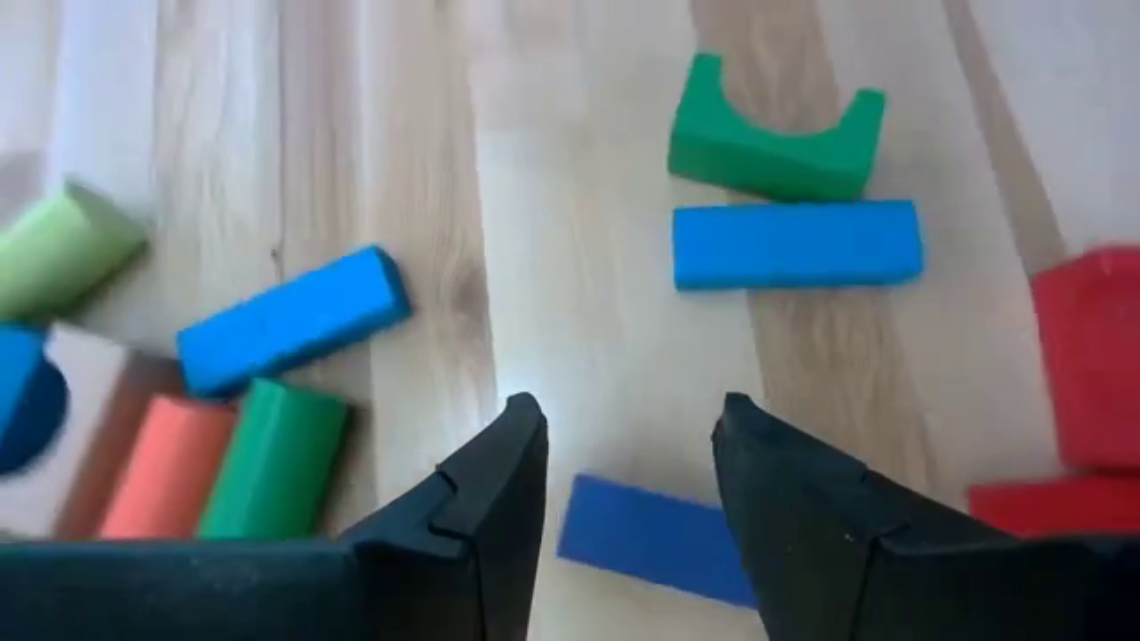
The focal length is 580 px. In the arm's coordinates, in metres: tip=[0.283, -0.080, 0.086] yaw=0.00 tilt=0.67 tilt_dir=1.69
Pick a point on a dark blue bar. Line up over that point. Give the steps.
Dark blue bar: pixel (652, 535)
Where the gripper would land: (632, 462)
Offset right in the image: about 0.005 m
Offset up in the image: about -0.022 m
Image right, in the arm's axes = (cos(yaw), sin(yaw)) = (cos(0.00), sin(0.00)) = (1.000, 0.000)
Image up, in the arm's axes = (-sin(yaw), cos(yaw)) = (0.000, 1.000)
Move = offset right * image right + offset up * image up = 0.005 * (1.000, 0.000) + (-0.022) * (0.000, 1.000) = (0.005, -0.022) m
Target = tip + move = (0.283, -0.080) + (0.005, -0.022) = (0.288, -0.102) m
Distance to move = sqrt(0.005^2 + (-0.022)^2) = 0.023 m
Already lined up (within 0.02 m)? 0.023 >= 0.02, so no
